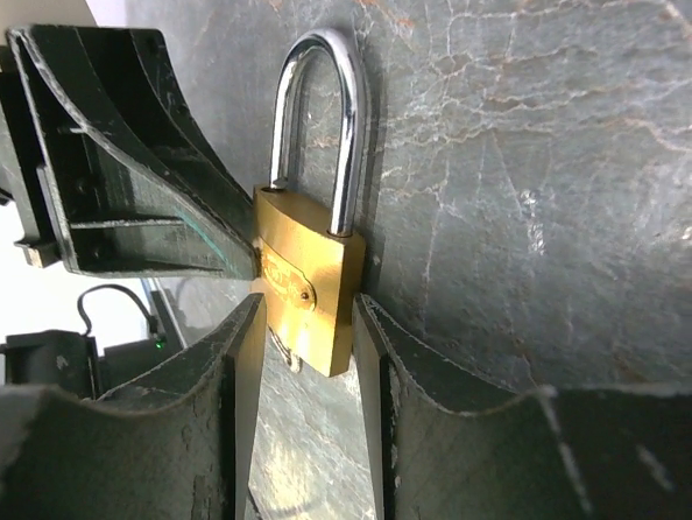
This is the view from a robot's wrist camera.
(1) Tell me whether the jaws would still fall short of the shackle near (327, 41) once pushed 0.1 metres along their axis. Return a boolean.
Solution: False
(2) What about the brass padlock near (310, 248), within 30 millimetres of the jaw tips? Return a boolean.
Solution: True
